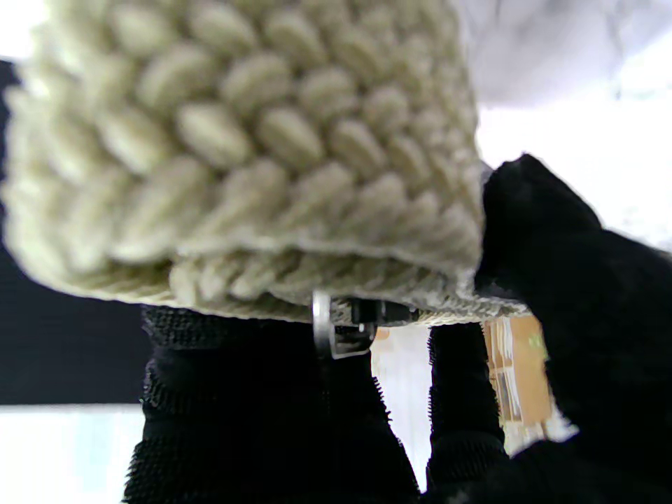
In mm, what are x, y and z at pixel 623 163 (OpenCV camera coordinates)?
(172, -53, 214)

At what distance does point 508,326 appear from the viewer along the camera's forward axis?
36.99 inches

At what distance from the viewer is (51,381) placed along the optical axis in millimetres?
163

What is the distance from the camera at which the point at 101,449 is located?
19.49 inches

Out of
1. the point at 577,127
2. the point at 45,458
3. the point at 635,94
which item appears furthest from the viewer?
the point at 45,458

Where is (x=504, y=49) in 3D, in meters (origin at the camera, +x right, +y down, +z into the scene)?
(0.060, -0.072, 0.132)

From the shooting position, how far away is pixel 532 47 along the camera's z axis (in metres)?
0.129

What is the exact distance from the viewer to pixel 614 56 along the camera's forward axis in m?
0.128

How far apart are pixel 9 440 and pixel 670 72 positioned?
2.181ft

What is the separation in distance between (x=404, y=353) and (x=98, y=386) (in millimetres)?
634

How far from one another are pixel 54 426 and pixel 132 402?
424 millimetres

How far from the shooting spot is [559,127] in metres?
0.181

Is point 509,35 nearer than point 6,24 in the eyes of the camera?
Yes

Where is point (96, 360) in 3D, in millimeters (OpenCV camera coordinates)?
(-101, 46, 169)

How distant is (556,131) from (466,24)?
0.094m

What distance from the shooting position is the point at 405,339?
747mm

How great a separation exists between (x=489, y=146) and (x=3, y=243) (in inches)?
9.09

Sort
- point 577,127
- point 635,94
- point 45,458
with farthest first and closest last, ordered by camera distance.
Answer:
point 45,458
point 577,127
point 635,94

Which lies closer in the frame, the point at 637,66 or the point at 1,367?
the point at 637,66

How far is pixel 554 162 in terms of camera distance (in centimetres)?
22.0

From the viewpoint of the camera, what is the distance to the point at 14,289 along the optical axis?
161 mm

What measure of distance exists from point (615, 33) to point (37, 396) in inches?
9.89

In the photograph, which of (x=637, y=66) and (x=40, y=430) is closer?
(x=637, y=66)
